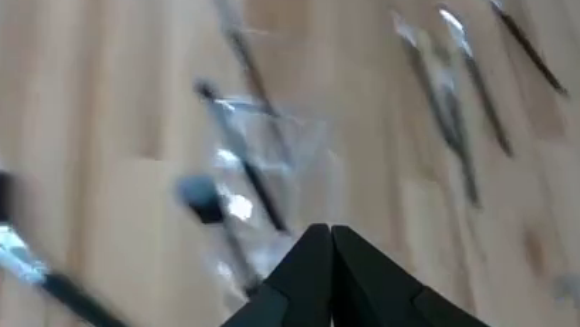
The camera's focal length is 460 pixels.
the surface at (276,174) observed depth:
333mm
the surface at (394,39) z distance from camera:
413mm
depth of the surface at (471,186):
371mm
real distance the surface at (162,29) to the surface at (91,53):
56mm
the surface at (481,201) z distance from camera:
369mm
